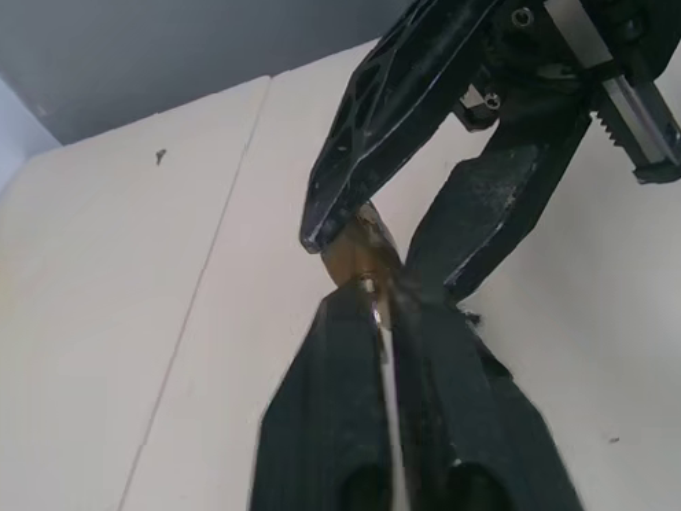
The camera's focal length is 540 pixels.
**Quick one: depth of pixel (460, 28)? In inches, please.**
4.4 in

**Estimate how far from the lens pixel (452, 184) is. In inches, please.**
5.2 in

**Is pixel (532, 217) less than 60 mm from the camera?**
no

